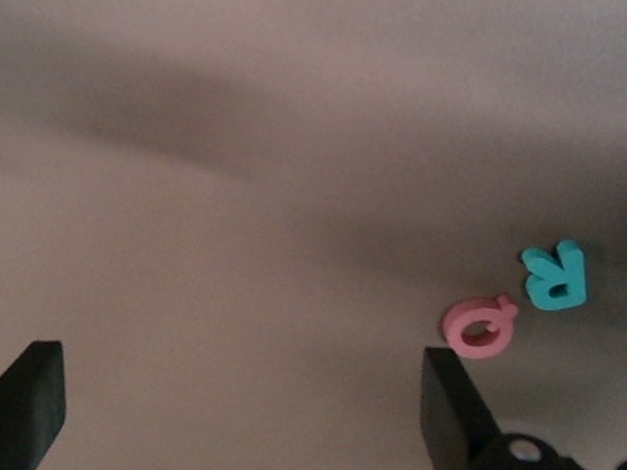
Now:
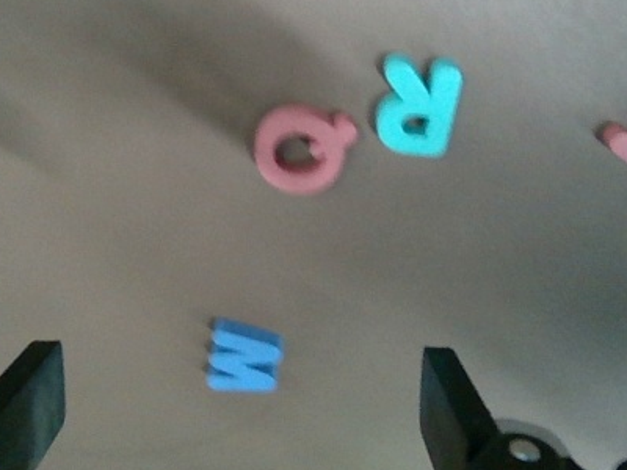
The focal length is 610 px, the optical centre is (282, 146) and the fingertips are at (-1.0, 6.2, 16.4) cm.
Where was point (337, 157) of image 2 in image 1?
[508, 326]
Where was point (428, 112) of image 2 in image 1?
[565, 280]
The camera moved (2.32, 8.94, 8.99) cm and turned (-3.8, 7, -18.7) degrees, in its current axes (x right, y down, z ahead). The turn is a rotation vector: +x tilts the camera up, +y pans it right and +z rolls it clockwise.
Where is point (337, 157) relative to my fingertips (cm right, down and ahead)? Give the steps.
Same point in image 1: (508, 326)
Lens distortion: small
Corrected for the turn = (508, 326) rotated by (3.8, -7, 18.7) degrees = (365, 326)
Parallax in y = 326 - 157 = 169 px
Pixels from centre = 326 - 146 = 180 px
Depth = (focal length * move down - pixels from centre * move ahead) / parallax = (610 * 8.94 - 180 * 8.99) / 169 = (5453.4 - 1618.2) / 169 = 3835.2 / 169 = 22.7 cm
Right of the camera = (x - centre x) * depth / focal length = (337 - 282) * 22.7 / 610 = 2.0 cm
Down from the camera = (y - centre y) * depth / focal length = (157 - 146) * 22.7 / 610 = 0.4 cm
Offset = (right, down, depth) - fingertips = (2.0, 0.4, 22.7) - (-1.0, 6.2, 16.4) = (3.0, -5.8, 6.3) cm
Between the fingers? no
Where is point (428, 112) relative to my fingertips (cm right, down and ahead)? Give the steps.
Same point in image 1: (565, 280)
Lens distortion: small
Corrected for the turn = (565, 280) rotated by (3.8, -7, 18.7) degrees = (429, 301)
Parallax in y = 301 - 112 = 189 px
Pixels from centre = 301 - 146 = 155 px
Depth = (focal length * move down - pixels from centre * move ahead) / parallax = (610 * 8.94 - 155 * 8.99) / 189 = (5453.4 - 1393.45) / 189 = 4059.95 / 189 = 21.5 cm
Right of the camera = (x - centre x) * depth / focal length = (428 - 282) * 21.5 / 610 = 5.1 cm
Down from the camera = (y - centre y) * depth / focal length = (112 - 146) * 21.5 / 610 = -1.2 cm
Offset = (right, down, depth) - fingertips = (5.1, -1.2, 21.5) - (-1.0, 6.2, 16.4) = (6.1, -7.4, 5.1) cm
Between the fingers? no
